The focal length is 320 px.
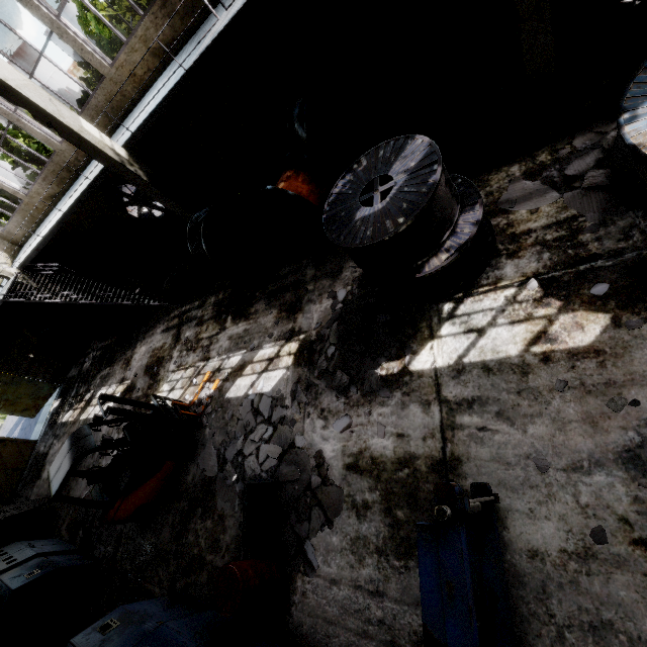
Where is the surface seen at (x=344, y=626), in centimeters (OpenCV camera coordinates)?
(30, 434, 463)

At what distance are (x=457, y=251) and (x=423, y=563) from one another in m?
3.94

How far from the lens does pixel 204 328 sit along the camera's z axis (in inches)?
408

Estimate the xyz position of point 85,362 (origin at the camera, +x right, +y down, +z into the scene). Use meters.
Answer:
(-11.98, 1.96, 16.28)

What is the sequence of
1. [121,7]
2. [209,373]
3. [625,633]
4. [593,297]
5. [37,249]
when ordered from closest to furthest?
[625,633]
[593,297]
[209,373]
[37,249]
[121,7]

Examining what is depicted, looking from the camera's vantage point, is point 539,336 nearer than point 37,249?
Yes

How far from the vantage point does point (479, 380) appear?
189 inches

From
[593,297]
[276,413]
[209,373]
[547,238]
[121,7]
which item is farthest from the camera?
[121,7]

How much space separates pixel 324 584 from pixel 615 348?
17.4 feet

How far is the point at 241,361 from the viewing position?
8523mm

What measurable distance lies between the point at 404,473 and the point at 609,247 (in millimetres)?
4328

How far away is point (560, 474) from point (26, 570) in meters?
12.2

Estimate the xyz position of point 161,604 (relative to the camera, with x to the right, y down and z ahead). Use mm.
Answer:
(-3174, 5488, 6328)

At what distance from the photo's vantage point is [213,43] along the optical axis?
6348 millimetres

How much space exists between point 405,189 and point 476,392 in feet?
10.4

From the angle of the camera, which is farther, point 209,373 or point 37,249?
point 37,249

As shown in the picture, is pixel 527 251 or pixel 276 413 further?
pixel 276 413

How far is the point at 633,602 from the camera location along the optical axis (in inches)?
125

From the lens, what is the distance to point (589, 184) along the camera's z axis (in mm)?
4879

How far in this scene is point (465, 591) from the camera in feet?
8.90

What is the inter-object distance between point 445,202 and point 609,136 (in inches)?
107

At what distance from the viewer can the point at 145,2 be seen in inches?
857

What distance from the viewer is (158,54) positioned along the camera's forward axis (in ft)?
28.6
